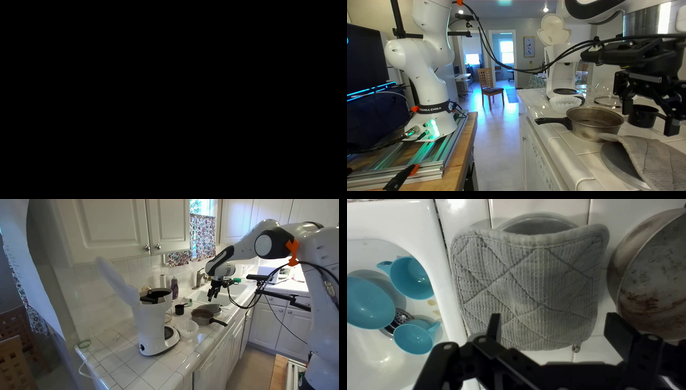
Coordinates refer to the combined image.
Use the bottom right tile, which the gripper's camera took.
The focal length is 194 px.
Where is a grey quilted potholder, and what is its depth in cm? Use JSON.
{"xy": [524, 286], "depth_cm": 18.2}
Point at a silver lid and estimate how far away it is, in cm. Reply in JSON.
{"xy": [536, 226], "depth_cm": 19.7}
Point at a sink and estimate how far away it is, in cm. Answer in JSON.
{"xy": [445, 304], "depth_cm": 26.7}
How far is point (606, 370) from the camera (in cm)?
9.1
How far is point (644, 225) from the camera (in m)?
0.207
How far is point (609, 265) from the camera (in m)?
0.241
